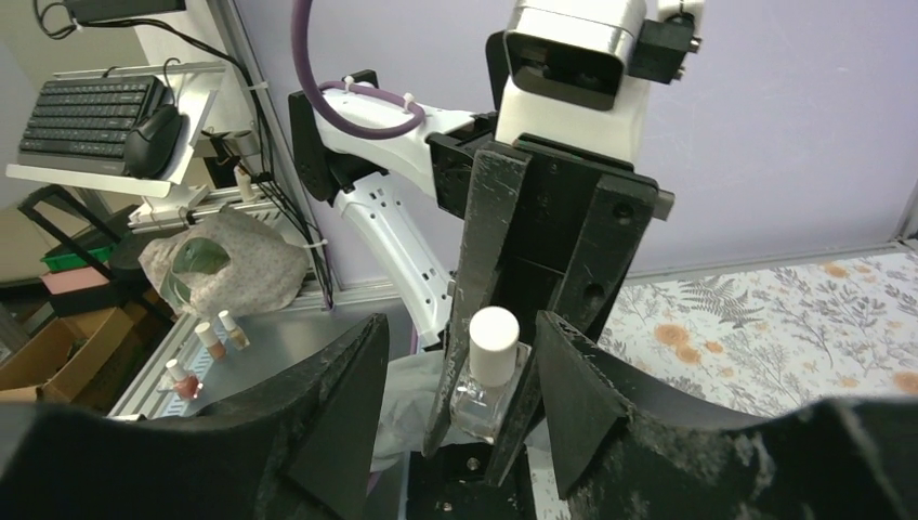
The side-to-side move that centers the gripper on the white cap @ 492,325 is 10mm right.
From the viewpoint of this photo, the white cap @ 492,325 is 148mm away.
